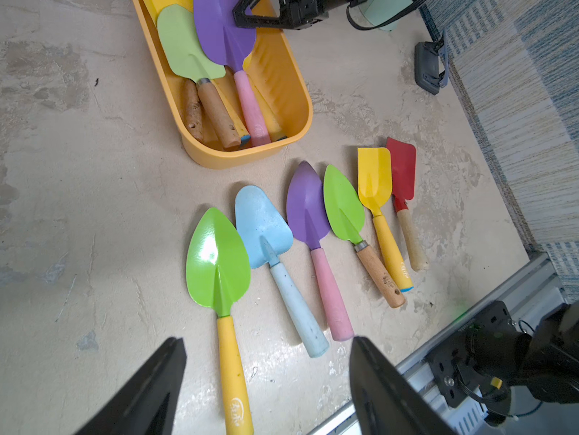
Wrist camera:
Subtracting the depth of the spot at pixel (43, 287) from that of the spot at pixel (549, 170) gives 32 cm.
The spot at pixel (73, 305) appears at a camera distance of 21 cm.
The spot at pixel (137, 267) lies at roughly 24 cm from the camera.
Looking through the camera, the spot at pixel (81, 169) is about 23 cm away.
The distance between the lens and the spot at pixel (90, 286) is 22 cm.
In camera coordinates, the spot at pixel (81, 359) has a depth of 21 cm.
